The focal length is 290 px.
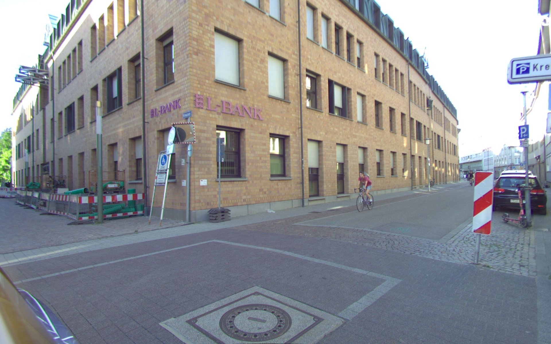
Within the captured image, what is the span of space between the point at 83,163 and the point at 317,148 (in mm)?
16443

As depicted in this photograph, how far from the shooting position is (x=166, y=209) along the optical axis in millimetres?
11163

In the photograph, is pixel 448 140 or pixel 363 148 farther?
pixel 448 140

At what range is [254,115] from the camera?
40.7ft

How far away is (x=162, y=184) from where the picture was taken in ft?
32.6

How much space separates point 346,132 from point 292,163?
6.07 meters

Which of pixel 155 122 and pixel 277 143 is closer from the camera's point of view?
pixel 155 122

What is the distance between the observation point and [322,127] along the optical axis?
54.2 ft

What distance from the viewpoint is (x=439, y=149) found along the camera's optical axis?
4196 centimetres

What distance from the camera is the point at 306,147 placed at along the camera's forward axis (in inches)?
598

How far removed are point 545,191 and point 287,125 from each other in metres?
10.3

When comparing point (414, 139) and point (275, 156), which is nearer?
point (275, 156)

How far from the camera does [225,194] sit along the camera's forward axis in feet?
36.6

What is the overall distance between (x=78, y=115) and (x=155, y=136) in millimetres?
12237

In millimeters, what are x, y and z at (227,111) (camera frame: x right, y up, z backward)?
(-1751, 2322, -11399)

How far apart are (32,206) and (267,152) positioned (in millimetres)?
14384

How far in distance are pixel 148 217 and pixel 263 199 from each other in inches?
195

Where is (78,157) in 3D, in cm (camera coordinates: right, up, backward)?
(-1351, 94, -2011)

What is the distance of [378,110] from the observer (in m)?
23.4

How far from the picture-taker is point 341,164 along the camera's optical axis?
19.0m

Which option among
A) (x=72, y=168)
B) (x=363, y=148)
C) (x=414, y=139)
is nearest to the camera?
(x=363, y=148)

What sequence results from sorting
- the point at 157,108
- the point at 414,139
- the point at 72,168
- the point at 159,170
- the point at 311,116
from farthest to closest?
1. the point at 414,139
2. the point at 72,168
3. the point at 311,116
4. the point at 157,108
5. the point at 159,170

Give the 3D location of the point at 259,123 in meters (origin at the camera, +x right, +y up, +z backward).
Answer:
(-0.51, 2.03, -12.69)
